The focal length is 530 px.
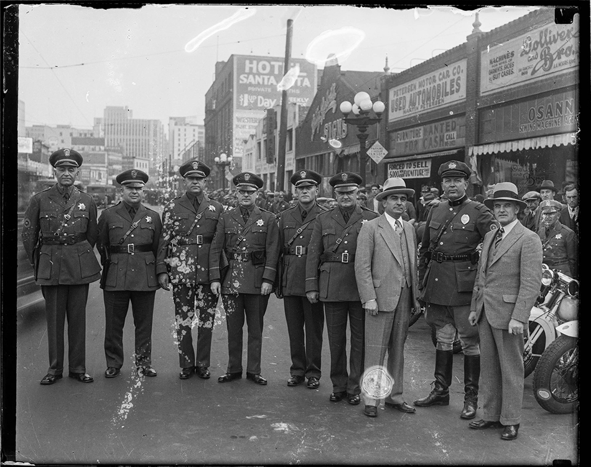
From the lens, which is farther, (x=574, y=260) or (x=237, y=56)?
(x=237, y=56)

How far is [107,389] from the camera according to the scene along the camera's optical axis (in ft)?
16.1

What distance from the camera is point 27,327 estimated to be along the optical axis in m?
6.31

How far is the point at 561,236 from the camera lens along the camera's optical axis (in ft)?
20.1

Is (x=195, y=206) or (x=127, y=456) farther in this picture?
(x=195, y=206)

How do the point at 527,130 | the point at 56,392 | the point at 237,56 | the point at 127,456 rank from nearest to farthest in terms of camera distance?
the point at 127,456, the point at 56,392, the point at 237,56, the point at 527,130

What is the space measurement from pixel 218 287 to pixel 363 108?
5.08m

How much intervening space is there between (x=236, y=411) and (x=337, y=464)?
109 cm

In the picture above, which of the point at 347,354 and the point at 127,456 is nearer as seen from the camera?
the point at 127,456

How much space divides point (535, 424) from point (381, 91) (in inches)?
452

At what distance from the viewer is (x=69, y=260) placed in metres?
5.16

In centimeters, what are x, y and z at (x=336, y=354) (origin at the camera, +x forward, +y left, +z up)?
(491, -38, -113)

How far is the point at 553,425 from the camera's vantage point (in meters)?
4.27

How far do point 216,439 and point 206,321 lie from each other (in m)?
1.70

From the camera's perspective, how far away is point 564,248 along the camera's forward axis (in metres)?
6.07

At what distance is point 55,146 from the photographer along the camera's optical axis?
564 cm

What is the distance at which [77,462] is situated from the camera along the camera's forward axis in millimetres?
3779

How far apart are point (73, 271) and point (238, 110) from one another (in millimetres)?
5663

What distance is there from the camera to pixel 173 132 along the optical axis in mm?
7098

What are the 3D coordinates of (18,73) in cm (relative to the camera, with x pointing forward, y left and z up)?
(409, 214, 124)

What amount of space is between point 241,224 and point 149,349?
5.31ft

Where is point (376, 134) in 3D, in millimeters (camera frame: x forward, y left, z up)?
(14734, -2243, 2763)

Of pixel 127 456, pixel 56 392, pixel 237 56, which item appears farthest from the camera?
pixel 237 56
